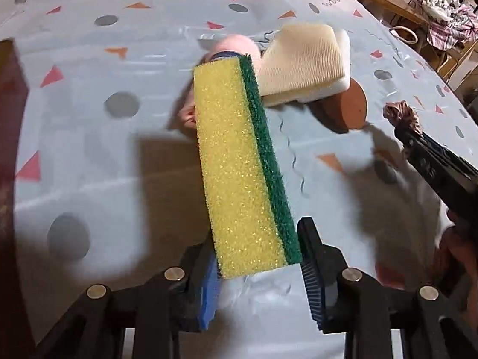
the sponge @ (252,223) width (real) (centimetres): 3
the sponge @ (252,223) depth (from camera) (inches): 4
